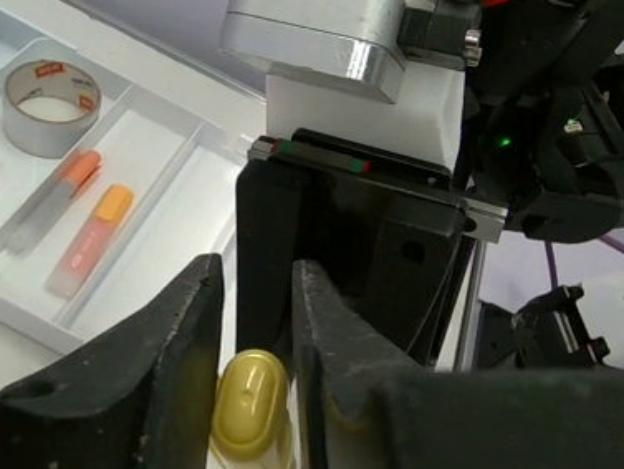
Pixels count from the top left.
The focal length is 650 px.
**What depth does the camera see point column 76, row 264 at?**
20.3 inches.

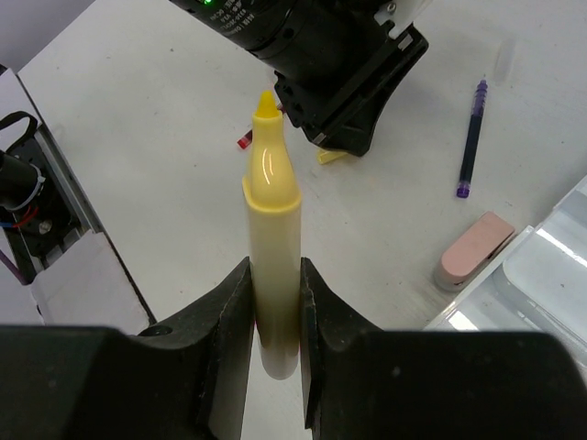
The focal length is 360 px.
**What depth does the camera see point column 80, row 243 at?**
16.6 inches.

